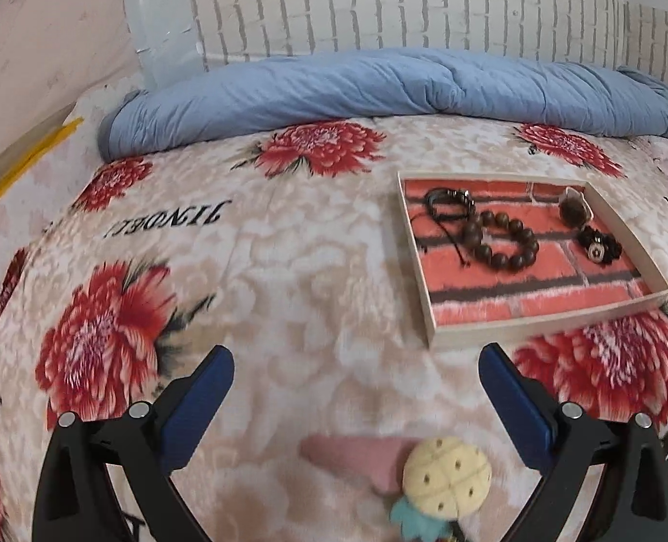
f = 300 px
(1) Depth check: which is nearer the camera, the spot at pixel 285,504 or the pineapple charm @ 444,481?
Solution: The pineapple charm @ 444,481
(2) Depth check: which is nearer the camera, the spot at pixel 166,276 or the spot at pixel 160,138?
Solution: The spot at pixel 166,276
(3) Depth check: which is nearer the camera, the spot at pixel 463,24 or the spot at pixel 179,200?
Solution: The spot at pixel 179,200
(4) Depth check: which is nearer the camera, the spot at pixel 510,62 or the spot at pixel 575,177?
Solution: The spot at pixel 575,177
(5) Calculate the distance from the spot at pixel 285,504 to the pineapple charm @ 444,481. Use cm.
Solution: 11.0 cm
